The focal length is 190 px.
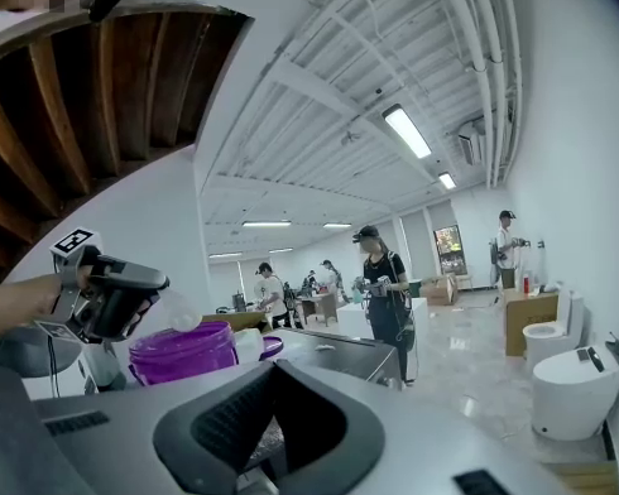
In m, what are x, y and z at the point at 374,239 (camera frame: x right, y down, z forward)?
(0.567, -0.076, 1.660)

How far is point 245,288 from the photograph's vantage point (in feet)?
14.389

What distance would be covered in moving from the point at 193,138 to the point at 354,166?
2403mm

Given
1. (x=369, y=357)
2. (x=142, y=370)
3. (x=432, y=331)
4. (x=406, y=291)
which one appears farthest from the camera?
(x=432, y=331)

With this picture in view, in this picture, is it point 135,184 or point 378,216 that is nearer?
point 135,184

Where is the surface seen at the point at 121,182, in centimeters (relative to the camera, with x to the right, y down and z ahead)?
(-148.3, -58.6, 108.7)

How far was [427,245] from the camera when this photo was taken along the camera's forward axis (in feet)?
15.565

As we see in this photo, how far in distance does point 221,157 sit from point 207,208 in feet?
5.797

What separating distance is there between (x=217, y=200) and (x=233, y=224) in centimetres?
108.5

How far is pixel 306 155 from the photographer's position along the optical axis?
252.0 cm

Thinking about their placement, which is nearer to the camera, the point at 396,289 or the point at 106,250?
the point at 106,250

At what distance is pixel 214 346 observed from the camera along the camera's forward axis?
0.698 ft

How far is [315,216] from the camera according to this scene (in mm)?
4446

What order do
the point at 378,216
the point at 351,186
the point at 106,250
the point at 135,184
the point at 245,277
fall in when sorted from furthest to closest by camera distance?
the point at 378,216 → the point at 245,277 → the point at 351,186 → the point at 135,184 → the point at 106,250

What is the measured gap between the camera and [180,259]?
54.37 inches

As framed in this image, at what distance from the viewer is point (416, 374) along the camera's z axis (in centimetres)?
178.3

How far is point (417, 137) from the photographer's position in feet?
6.110

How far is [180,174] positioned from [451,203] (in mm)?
5616

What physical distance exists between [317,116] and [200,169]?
4.503 feet

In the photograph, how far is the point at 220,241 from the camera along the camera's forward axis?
4020 millimetres

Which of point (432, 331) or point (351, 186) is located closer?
point (432, 331)

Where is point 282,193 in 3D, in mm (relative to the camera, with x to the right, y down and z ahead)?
(-452, -932, 3238)

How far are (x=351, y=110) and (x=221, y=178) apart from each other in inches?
72.27
